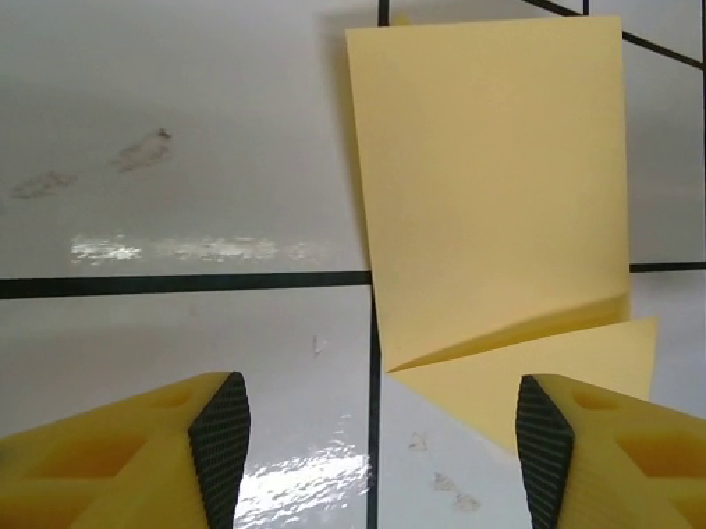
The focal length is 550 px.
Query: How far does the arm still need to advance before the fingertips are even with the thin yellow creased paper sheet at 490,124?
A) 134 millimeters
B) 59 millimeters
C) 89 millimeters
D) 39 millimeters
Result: C
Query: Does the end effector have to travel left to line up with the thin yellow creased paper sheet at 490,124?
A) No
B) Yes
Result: A
